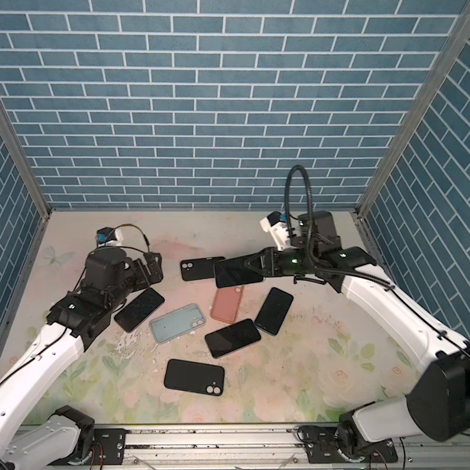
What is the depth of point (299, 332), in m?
0.944
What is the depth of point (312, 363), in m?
0.879
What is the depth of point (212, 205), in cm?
125.6
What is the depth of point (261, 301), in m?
0.995
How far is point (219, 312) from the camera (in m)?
0.973
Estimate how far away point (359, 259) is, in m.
0.590
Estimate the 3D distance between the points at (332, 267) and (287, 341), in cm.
40.2
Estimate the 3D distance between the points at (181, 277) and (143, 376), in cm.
31.6
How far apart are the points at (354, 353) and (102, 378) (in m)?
0.672
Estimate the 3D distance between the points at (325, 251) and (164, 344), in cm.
49.9
